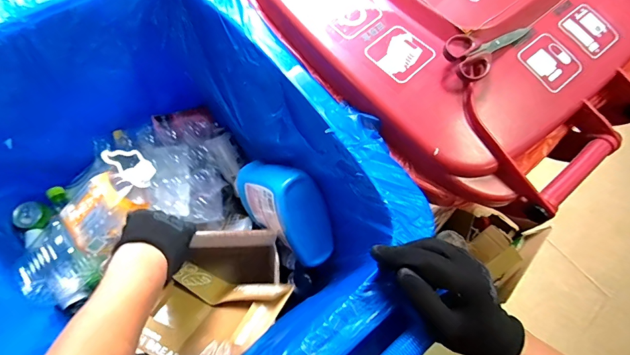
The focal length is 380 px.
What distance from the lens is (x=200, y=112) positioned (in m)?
0.827

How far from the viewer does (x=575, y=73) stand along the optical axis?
20.64 inches

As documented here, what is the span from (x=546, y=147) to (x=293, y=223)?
0.381 metres

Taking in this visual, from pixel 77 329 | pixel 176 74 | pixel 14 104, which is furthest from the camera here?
pixel 176 74

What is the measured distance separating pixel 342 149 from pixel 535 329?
4.458 ft

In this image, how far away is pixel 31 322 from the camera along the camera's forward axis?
57.1 cm

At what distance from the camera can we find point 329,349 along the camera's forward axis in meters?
0.384

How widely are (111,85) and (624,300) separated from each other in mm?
1883

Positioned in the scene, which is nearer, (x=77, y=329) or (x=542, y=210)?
(x=77, y=329)

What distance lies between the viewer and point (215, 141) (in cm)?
83.2

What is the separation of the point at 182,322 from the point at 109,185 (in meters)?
0.248

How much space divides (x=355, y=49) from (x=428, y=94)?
0.372ft

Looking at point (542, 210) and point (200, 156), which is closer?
point (542, 210)

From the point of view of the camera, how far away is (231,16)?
21.42 inches

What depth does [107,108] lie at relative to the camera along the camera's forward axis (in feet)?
2.428

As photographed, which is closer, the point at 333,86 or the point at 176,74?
the point at 333,86

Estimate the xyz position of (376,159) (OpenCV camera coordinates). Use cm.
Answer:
(7.7, -2.3, 48.1)

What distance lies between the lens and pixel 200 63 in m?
0.670

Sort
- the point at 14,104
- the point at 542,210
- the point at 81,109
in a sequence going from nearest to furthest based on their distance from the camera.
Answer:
the point at 542,210
the point at 14,104
the point at 81,109

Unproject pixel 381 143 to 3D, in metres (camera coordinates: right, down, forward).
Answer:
(0.085, -0.044, 0.488)

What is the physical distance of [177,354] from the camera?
538mm

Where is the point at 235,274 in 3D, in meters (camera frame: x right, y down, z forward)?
(-0.134, 0.163, 0.629)

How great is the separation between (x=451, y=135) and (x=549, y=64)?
7.35 inches
